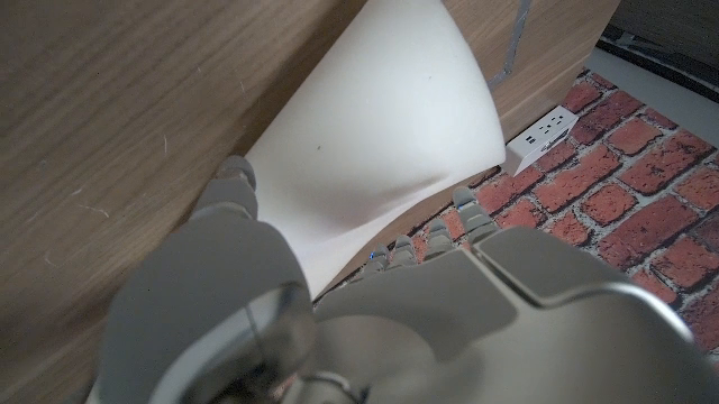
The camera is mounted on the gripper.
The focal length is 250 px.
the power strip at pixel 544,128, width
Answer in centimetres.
about 5.8 cm

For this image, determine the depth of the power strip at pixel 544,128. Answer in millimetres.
about 502 mm

